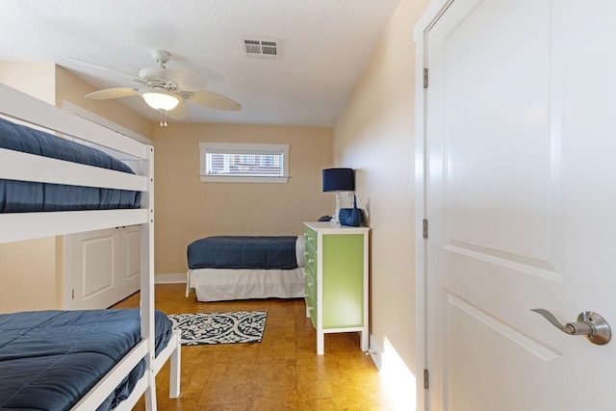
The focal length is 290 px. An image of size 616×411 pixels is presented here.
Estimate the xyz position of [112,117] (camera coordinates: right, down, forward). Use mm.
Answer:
(-2247, -1005, 3281)

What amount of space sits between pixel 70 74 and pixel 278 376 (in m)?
3.18

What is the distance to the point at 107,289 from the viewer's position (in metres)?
3.29

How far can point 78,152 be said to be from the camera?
0.92 m

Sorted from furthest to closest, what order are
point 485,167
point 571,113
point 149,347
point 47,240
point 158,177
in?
point 158,177 → point 47,240 → point 149,347 → point 485,167 → point 571,113

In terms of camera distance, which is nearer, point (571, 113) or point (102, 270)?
point (571, 113)

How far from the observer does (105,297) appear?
10.7 feet

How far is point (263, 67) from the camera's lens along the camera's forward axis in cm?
255

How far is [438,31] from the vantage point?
1.23 m

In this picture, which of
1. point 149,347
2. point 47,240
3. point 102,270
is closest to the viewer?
point 149,347

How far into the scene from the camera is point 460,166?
1077 mm

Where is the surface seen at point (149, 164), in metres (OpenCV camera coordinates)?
(-0.74, -0.19, 1.33)

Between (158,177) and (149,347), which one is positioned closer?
(149,347)

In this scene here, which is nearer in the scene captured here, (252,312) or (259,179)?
(252,312)

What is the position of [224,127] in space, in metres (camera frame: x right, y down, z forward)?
(-1.29, -1.21, 4.45)

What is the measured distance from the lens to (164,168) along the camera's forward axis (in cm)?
435

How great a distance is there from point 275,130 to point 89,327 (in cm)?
367

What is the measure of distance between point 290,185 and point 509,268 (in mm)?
3849

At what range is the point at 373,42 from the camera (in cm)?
214

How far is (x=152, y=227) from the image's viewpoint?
1.38 meters

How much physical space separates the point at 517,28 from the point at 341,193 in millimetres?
2822

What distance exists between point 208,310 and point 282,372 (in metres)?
1.52

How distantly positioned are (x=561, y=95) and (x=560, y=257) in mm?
389
